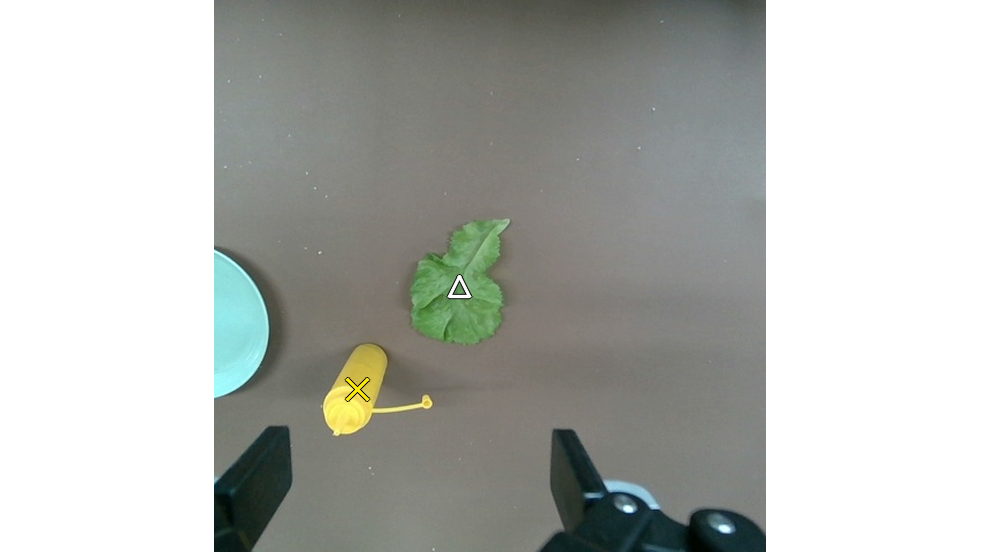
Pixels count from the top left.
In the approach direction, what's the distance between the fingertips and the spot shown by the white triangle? 38.0 cm.
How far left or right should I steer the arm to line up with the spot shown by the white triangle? 2.0 cm to the right.
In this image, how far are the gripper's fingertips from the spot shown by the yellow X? 28.7 cm.
